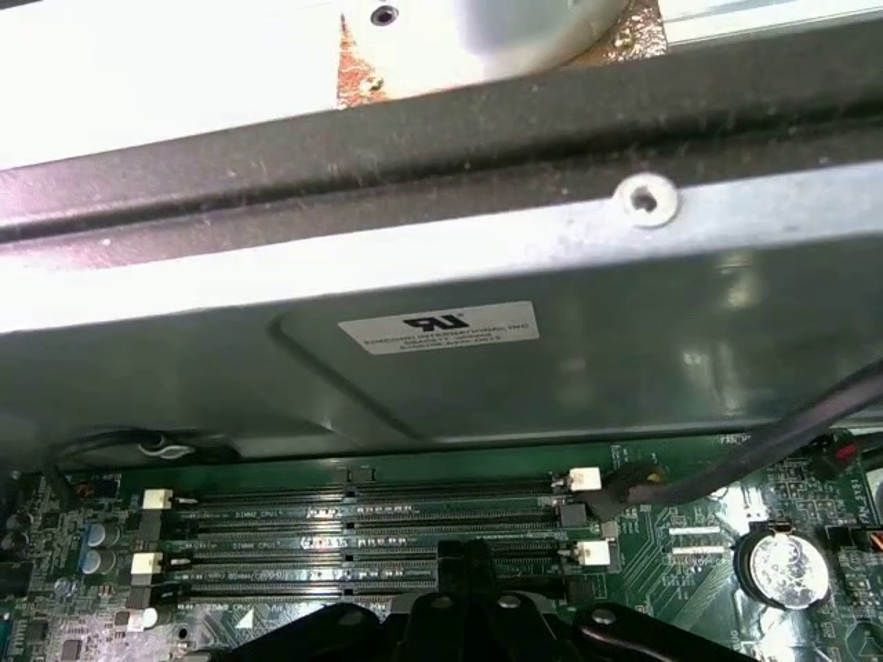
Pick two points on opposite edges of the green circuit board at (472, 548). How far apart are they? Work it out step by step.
Physical size ≈ 28.0 cm
Edge pixels: (21, 548), (856, 548)
Size in pixels = 856 − 21 = 835 px
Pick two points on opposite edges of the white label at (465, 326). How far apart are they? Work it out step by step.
Physical size ≈ 2.9 cm
Edge pixels: (353, 338), (534, 320)
Size in pixels = √((534 − 353)² + (338 − 320)²) = 182 px
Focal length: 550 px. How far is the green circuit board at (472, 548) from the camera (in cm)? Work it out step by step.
Depth = focal length × physical size ÷ size in pixels = 550 × 28.0 ÷ 835 = 18.4 cm
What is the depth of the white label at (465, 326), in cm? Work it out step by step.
Depth = focal length × physical size ÷ size in pixels = 550 × 2.9 ÷ 182 = 8.8 cm
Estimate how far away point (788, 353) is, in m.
0.102
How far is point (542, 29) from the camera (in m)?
0.227
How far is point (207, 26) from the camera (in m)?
0.305
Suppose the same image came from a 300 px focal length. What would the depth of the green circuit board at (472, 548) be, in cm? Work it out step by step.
Depth = focal length × physical size ÷ size in pixels = 300 × 28.0 ÷ 835 = 10.1 cm
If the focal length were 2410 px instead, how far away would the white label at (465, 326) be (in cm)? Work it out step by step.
Depth = focal length × physical size ÷ size in pixels = 2410 × 2.9 ÷ 182 = 38.4 cm
